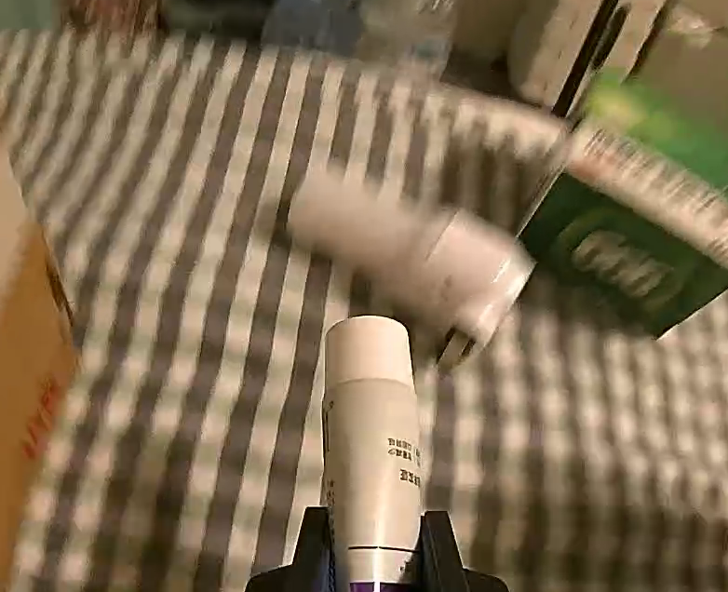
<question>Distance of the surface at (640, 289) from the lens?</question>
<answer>25.5 cm.</answer>
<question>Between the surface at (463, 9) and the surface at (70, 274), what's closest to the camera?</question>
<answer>The surface at (70, 274).</answer>
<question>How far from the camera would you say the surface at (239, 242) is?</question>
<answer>24.8 cm.</answer>
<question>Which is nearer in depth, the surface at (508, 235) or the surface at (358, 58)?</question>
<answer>The surface at (508, 235).</answer>
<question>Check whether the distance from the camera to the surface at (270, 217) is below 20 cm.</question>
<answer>Nope.</answer>
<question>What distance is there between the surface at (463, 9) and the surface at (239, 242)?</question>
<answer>174.3 cm.</answer>
